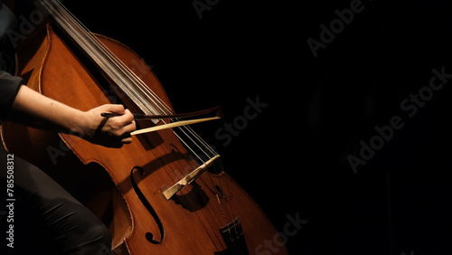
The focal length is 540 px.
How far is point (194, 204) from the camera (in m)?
1.300
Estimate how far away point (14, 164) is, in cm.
114.9
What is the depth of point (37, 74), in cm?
119.0
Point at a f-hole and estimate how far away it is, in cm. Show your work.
Pixel: (146, 206)
Opposite edges: (134, 166), (159, 242)
Apparent size = √((159 − 134)² + (242 − 166)²) = 80 px
Actual size ≈ 17.3 cm
Depth = focal length × actual size ÷ apparent size = 540 × 17.3 ÷ 80 = 116.8 cm
